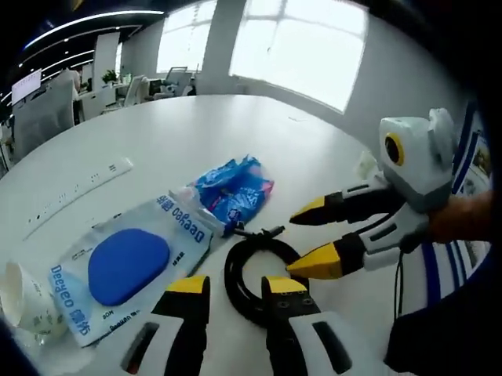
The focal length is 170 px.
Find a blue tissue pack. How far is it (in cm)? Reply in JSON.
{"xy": [231, 188], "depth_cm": 22.3}
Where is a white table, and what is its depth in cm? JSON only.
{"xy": [196, 125], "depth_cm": 41.9}
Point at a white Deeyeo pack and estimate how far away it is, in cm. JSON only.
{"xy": [185, 227], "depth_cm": 18.7}
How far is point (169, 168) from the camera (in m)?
0.274
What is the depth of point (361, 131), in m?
1.349
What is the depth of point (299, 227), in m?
0.228
